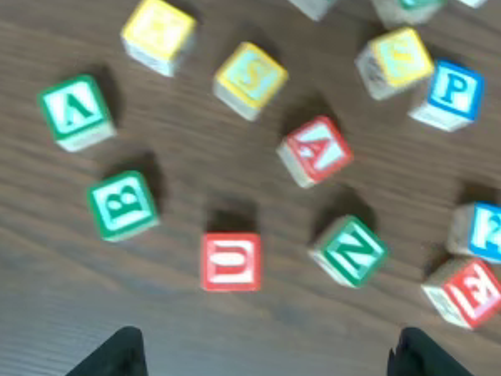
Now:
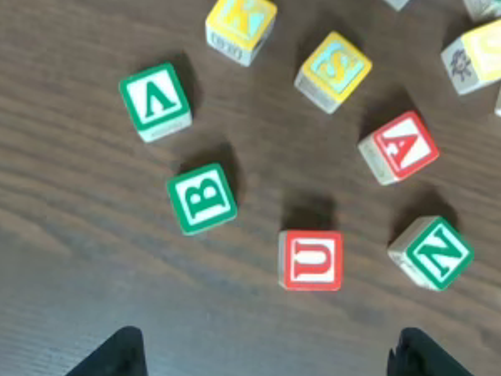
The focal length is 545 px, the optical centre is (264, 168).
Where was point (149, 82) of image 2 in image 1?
[68, 93]
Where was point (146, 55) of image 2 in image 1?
[68, 68]
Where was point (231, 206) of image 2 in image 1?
[150, 211]
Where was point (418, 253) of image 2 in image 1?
[335, 252]
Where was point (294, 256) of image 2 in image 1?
[212, 258]
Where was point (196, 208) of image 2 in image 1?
[115, 214]
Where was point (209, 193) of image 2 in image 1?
[128, 199]
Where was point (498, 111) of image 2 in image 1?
[412, 114]
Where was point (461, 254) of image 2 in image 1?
[376, 252]
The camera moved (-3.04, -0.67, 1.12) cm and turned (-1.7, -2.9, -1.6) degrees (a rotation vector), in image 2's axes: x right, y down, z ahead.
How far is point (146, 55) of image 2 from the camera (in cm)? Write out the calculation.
In image 1: (68, 68)
Lens distortion: small
With the camera's turn undone = (68, 68) rotated by (1.7, 2.9, 1.6) degrees = (101, 48)
Shift in x = 101 - 146 = -45 px
Pixels from centre = 101 - 264 = -163 px
Depth = (focal length × move right - pixels from centre × move ahead) / shift = (545 × (-3.04) - (-163) × 1.12) / (-45) = (-1656.8 - (-182.56)) / (-45) = -1474.24 / (-45) = 32.8 cm
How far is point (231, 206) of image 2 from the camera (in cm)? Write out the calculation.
In image 1: (150, 211)
Lens distortion: small
With the camera's turn undone = (150, 211) rotated by (1.7, 2.9, 1.6) degrees = (178, 192)
Shift in x = 178 - 231 = -53 px
Pixels from centre = 178 - 264 = -86 px
Depth = (focal length × move right - pixels from centre × move ahead) / shift = (545 × (-3.04) - (-86) × 1.12) / (-53) = (-1656.8 - (-96.32)) / (-53) = -1560.48 / (-53) = 29.4 cm
